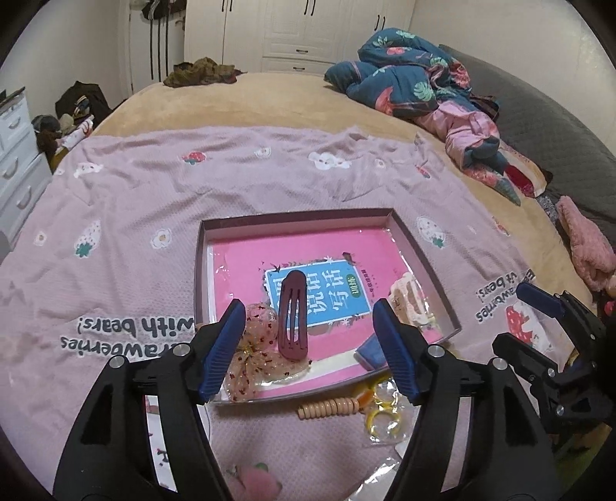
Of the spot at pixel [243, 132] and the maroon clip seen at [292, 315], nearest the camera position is the maroon clip seen at [292, 315].
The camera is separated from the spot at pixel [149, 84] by 195.6 cm.
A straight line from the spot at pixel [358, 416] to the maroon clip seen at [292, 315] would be 13.8 cm long.
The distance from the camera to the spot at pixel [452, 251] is 37.3 cm.
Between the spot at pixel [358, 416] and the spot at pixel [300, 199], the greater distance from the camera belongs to the spot at pixel [300, 199].
